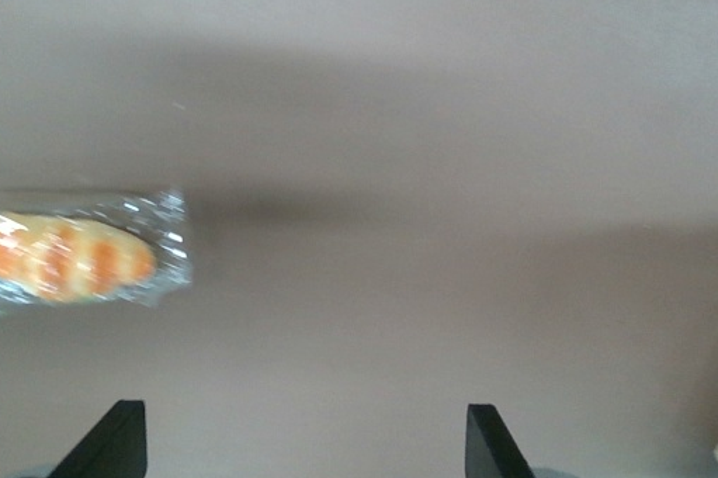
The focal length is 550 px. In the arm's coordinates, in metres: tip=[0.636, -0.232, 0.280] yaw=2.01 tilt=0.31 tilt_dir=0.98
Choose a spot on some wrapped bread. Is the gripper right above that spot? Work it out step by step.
Wrapped bread: pixel (37, 256)
Spot straight below the gripper: (264, 126)
Gap right in the picture ≈ -0.175 m
Gap up in the picture ≈ -0.081 m
Picture right, in the arm's axes = (cos(yaw), sin(yaw)) = (cos(2.01), sin(2.01)) = (-0.425, 0.905)
Picture up, in the arm's axes = (-sin(yaw), cos(yaw)) = (-0.905, -0.425)
Move = gap right × picture right + gap up × picture up = -0.175 × (-0.425, 0.905) + (-0.081) × (-0.905, -0.425) = (0.148, -0.124) m
Goal = tip + move = (0.636, -0.232) + (0.148, -0.124) = (0.784, -0.356) m
Length of the move = √(0.148² + (-0.124)²) = 0.193 m
Lined up (within 0.02 m)? 0.193 ≥ 0.02, so no
